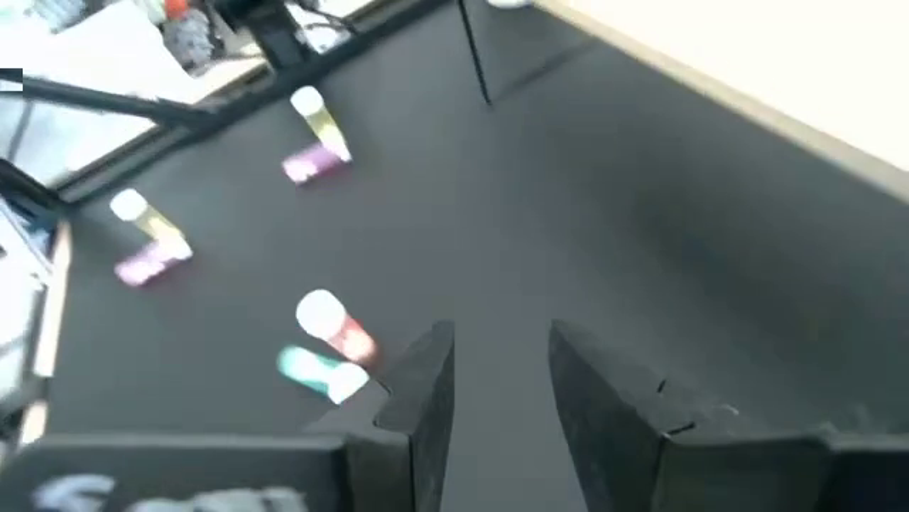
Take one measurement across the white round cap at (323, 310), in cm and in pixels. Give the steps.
Actual size ≈ 2.8 cm
Edges: (304, 330), (335, 299)
Apparent size = √((335 - 304)² + (330 - 299)²) = 44 px
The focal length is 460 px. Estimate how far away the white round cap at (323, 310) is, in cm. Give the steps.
Depth = focal length × actual size / apparent size = 460 × 2.8 / 44 = 29.3 cm
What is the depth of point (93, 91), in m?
0.516
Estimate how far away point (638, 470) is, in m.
0.063
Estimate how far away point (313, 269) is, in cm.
40.2
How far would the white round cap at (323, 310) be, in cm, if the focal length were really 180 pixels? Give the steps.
Depth = focal length × actual size / apparent size = 180 × 2.8 / 44 = 11.5 cm
